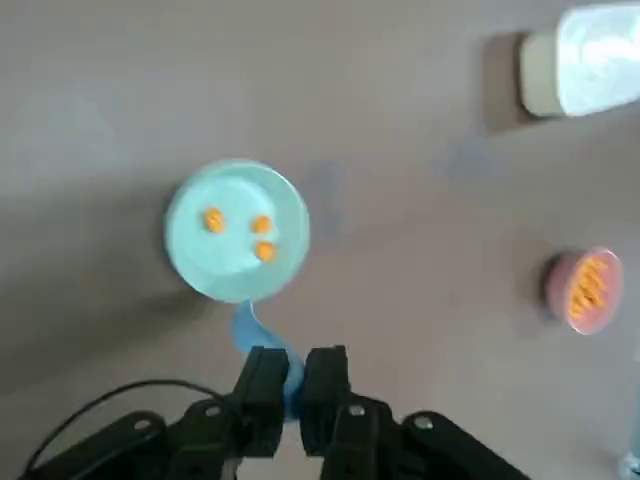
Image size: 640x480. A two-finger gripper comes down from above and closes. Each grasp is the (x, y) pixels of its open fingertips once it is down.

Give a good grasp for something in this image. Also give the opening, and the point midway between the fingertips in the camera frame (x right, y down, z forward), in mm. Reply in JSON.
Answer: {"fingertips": [[91, 385], [106, 411]], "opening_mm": 30, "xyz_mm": [-196, 136, 336]}

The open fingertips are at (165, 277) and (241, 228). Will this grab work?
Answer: Yes

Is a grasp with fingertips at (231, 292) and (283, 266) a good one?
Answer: No

